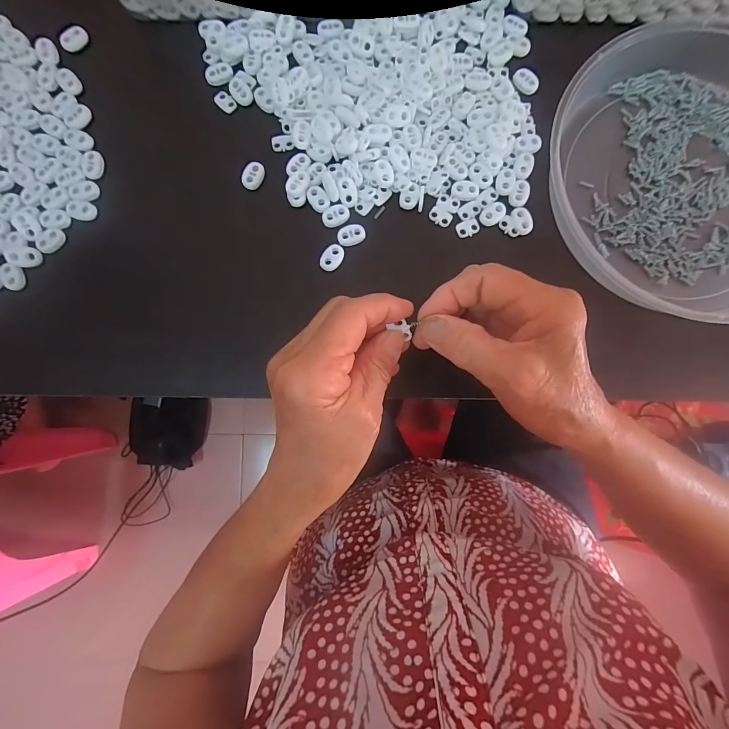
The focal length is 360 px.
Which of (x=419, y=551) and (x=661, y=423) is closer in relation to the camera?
(x=419, y=551)

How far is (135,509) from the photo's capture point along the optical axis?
3.223ft

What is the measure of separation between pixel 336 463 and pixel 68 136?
0.352 metres

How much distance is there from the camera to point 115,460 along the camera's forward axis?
3.354 ft

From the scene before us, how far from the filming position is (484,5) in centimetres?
32.0

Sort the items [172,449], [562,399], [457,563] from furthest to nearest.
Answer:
[172,449] > [457,563] > [562,399]

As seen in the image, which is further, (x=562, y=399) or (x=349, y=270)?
(x=349, y=270)

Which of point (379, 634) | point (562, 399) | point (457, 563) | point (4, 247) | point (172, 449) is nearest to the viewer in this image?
point (562, 399)

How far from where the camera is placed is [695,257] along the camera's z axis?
29.2 centimetres

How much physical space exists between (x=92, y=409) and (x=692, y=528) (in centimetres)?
126.7

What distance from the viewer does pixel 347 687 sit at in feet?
0.596

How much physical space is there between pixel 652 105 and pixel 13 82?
53.3cm

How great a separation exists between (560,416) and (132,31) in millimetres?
484

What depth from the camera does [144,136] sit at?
37.9 centimetres

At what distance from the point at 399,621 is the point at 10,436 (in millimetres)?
976

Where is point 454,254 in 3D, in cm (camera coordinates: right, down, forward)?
(7.5, -9.0, 29.9)

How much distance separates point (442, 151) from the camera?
0.301 meters

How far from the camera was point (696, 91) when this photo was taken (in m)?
0.309

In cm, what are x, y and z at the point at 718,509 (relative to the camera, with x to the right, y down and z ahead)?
(21.1, 8.6, 20.8)

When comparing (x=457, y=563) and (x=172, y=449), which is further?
(x=172, y=449)

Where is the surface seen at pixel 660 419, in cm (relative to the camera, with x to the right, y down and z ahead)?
(47.7, 9.0, 57.1)

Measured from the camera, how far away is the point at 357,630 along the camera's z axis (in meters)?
0.209

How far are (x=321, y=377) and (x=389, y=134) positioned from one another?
24.0cm
